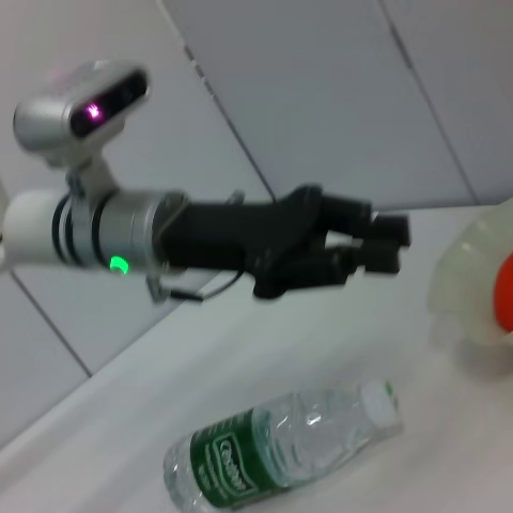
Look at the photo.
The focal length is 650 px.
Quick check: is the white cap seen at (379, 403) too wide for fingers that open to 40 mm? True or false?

False.

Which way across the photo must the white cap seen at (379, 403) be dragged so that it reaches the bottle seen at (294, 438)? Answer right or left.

left

